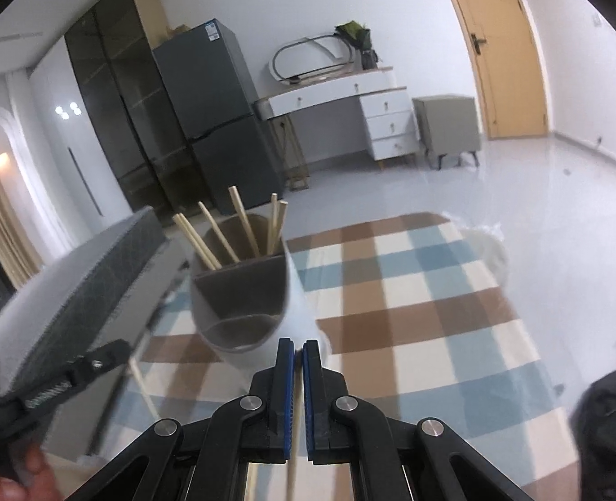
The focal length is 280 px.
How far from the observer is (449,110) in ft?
4.659

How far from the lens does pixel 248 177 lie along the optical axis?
186.6 cm

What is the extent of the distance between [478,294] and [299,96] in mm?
1692

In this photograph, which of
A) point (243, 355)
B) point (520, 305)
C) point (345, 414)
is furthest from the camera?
point (520, 305)

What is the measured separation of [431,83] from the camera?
1869 millimetres

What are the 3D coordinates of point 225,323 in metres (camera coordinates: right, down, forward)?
(-0.078, 0.069, 0.250)

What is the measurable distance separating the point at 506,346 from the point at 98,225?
2.986 metres

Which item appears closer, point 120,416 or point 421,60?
point 120,416

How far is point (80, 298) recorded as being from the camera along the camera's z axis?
0.648 metres

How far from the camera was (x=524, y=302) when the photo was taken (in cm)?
64.3

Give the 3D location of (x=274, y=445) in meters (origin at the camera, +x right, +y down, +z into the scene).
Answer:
(-0.009, 0.051, 0.060)

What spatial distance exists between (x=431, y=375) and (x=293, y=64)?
227.4 cm

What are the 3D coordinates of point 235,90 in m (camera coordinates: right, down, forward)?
(-0.450, -1.041, 1.527)

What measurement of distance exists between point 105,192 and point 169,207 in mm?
695

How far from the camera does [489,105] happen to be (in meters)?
1.898

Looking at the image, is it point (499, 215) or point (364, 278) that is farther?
point (499, 215)

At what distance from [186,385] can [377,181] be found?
169.1cm

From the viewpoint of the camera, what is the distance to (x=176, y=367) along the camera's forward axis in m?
0.367

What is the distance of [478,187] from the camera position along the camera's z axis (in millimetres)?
1336

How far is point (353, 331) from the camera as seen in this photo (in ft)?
1.116

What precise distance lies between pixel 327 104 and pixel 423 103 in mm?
886

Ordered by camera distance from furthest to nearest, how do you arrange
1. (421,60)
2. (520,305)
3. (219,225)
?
(421,60) → (520,305) → (219,225)

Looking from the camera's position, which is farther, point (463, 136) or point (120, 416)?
point (463, 136)
